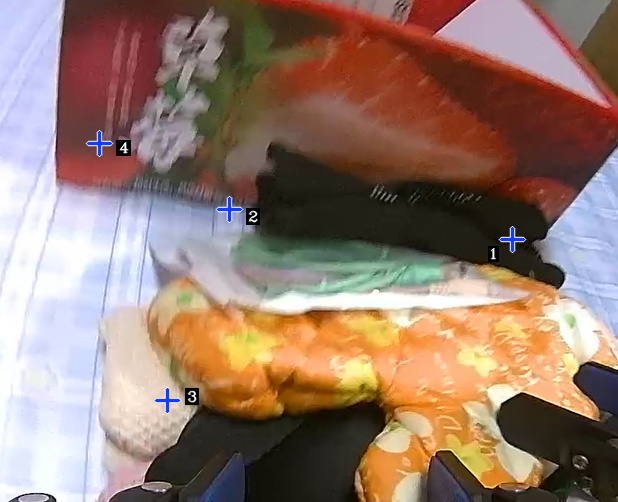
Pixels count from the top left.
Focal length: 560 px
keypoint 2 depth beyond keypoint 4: 0.042 metres
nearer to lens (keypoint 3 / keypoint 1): Keypoint 3
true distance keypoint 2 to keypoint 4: 0.081 metres
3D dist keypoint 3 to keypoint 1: 0.218 metres
